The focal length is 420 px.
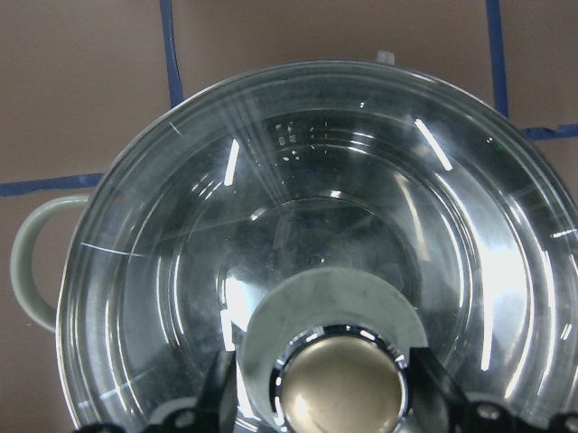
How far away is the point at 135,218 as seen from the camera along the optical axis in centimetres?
19.8

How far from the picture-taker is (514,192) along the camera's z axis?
0.634ft

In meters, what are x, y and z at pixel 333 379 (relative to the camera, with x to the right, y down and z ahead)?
(0.012, 0.049, 0.124)

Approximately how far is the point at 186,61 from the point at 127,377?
0.222 metres

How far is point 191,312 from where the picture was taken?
24.4 cm

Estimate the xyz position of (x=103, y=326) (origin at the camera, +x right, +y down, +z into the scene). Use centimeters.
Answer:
(-9.0, 5.3, 19.6)

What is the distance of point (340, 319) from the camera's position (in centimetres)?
13.6

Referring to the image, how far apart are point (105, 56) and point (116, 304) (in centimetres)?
20.5

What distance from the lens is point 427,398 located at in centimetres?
12.4

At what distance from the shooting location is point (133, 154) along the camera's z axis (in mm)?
183

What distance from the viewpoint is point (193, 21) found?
310 millimetres

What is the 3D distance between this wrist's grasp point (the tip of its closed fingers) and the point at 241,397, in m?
0.036

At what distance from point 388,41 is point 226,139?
0.174m

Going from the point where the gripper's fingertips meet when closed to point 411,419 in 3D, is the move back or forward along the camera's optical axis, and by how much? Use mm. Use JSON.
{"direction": "back", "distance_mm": 20}

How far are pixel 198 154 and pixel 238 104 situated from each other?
0.032m

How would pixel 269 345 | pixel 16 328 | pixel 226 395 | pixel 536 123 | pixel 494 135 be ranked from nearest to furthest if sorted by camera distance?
pixel 226 395 → pixel 269 345 → pixel 494 135 → pixel 536 123 → pixel 16 328

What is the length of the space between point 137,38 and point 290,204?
7.07 inches

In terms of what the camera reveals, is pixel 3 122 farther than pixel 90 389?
Yes

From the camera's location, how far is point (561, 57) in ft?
1.005

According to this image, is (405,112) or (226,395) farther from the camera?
(405,112)

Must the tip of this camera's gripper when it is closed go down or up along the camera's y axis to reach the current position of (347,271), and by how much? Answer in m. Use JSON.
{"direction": "up", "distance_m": 0.039}

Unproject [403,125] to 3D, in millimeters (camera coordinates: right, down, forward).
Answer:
(52, -42, 201)

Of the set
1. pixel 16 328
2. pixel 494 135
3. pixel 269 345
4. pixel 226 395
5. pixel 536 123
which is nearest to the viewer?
pixel 226 395

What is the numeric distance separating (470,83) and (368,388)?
10.23 inches

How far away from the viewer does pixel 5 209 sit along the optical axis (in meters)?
0.324

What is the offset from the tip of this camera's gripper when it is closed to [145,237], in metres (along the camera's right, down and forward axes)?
(-0.085, -0.048, 0.048)

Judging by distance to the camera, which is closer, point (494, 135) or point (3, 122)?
point (494, 135)
